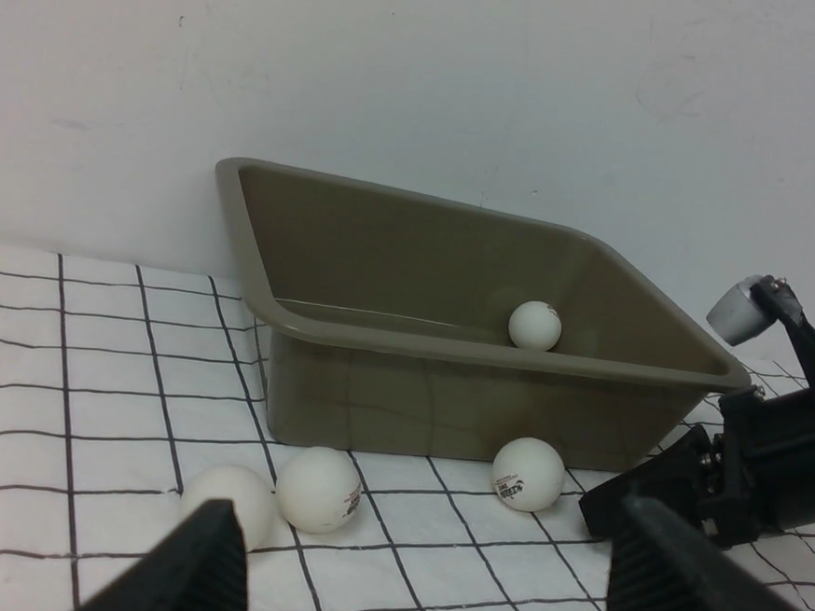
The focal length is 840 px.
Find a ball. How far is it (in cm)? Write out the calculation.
Position in the image: (527, 465)
Endpoints: (529, 437), (529, 511)
Apparent span = 511 - 437 = 74 px
Real span: about 4.0 cm
Depth = focal length * real span / apparent span = 840 * 4.0 / 74 = 45.4 cm
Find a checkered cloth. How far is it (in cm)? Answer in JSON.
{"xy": [38, 379], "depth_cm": 41.7}
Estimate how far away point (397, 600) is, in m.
0.372
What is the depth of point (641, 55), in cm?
57.5
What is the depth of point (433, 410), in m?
0.438
